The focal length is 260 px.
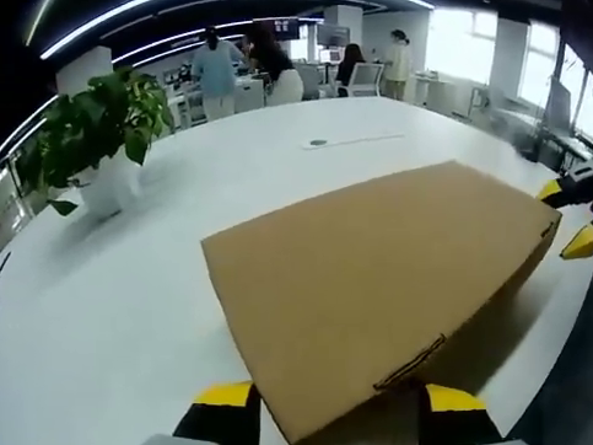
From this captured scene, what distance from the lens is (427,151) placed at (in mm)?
539

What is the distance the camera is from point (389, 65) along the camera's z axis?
9.453 feet

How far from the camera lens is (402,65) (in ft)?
9.29

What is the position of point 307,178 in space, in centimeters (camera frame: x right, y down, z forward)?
(1.8, -7.6, 44.8)

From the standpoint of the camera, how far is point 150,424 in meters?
0.15

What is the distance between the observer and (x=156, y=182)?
543mm

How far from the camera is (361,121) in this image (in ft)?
2.47

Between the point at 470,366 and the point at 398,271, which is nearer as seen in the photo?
the point at 398,271

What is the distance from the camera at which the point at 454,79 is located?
3.63m

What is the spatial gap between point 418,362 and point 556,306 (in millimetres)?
287

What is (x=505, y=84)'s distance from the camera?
2831mm

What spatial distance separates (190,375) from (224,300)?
12.4 centimetres

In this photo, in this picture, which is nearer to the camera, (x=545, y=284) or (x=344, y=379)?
(x=344, y=379)

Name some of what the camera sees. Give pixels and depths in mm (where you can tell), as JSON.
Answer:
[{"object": "white tabletop", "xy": [96, 315]}, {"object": "shoe box", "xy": [378, 278], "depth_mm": 120}]

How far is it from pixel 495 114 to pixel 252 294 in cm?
264.7

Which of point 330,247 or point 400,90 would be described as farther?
point 400,90

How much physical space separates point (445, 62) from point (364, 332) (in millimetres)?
5480

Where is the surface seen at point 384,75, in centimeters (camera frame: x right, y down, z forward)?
(108.7, -207.3, 300.3)
